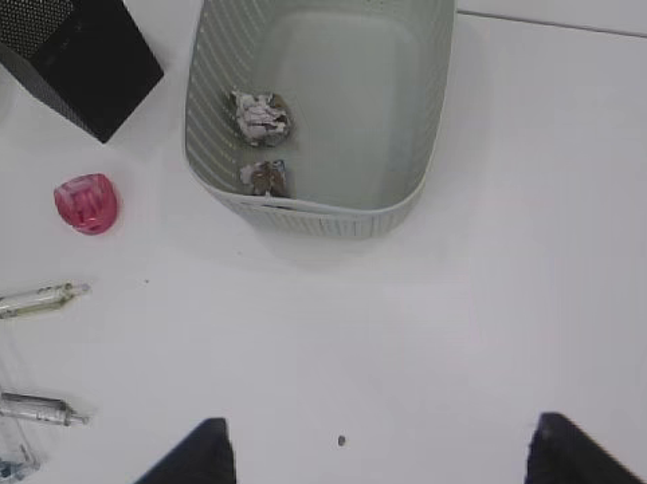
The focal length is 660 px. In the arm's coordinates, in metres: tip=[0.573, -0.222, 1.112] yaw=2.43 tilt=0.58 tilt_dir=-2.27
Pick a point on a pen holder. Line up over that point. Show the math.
Pen holder: at (79, 54)
Going straight down, the gripper lands at: (372, 405)
Offset right in the picture ≈ -0.183 m
Offset up in the picture ≈ 0.220 m
Picture right, in the arm's axes = (cos(yaw), sin(yaw)) = (cos(2.43), sin(2.43)) = (-0.757, 0.653)
Picture up, in the arm's axes = (-sin(yaw), cos(yaw)) = (-0.653, -0.757)
Move = offset right · picture right + offset up · picture up = -0.183 · (-0.757, 0.653) + 0.220 · (-0.653, -0.757) = (-0.005, -0.286) m
Goal = tip + move = (0.573, -0.222) + (-0.005, -0.286) = (0.568, -0.508) m
Length of the move = √((-0.005)² + (-0.286)²) = 0.286 m
Lined up before the move (within 0.02 m)? 0.286 ≥ 0.02, so no
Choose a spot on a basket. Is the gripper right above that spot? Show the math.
Basket: at (357, 67)
Going straight down, the gripper lands at: (372, 405)
Offset right in the picture ≈ -0.011 m
Offset up in the picture ≈ 0.253 m
Picture right, in the arm's axes = (cos(yaw), sin(yaw)) = (cos(2.43), sin(2.43)) = (-0.757, 0.653)
Picture up, in the arm's axes = (-sin(yaw), cos(yaw)) = (-0.653, -0.757)
Move = offset right · picture right + offset up · picture up = -0.011 · (-0.757, 0.653) + 0.253 · (-0.653, -0.757) = (-0.157, -0.199) m
Goal = tip + move = (0.573, -0.222) + (-0.157, -0.199) = (0.416, -0.421) m
Length of the move = √((-0.157)² + (-0.199)²) = 0.253 m
Lined up (within 0.02 m)? 0.253 ≥ 0.02, so no
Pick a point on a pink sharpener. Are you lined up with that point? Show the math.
Pink sharpener: at (85, 200)
Going straight down, the gripper lands at: (372, 405)
Offset right in the picture ≈ -0.201 m
Offset up in the picture ≈ 0.142 m
Picture right, in the arm's axes = (cos(yaw), sin(yaw)) = (cos(2.43), sin(2.43)) = (-0.757, 0.653)
Picture up, in the arm's axes = (-sin(yaw), cos(yaw)) = (-0.653, -0.757)
Move = offset right · picture right + offset up · picture up = -0.201 · (-0.757, 0.653) + 0.142 · (-0.653, -0.757) = (0.059, -0.239) m
Goal = tip + move = (0.573, -0.222) + (0.059, -0.239) = (0.632, -0.461) m
Length of the move = √(0.059² + (-0.239)²) = 0.246 m
Lined up (within 0.02 m)? 0.246 ≥ 0.02, so no
